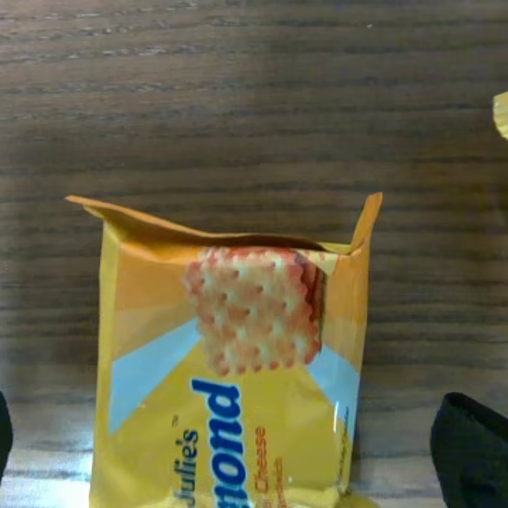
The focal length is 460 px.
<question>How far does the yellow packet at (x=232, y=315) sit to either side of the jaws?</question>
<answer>0.4 cm right</answer>
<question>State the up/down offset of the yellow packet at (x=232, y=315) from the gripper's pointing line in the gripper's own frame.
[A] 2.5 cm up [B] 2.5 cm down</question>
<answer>[A] 2.5 cm up</answer>
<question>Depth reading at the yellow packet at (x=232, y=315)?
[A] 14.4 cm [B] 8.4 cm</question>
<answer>[B] 8.4 cm</answer>
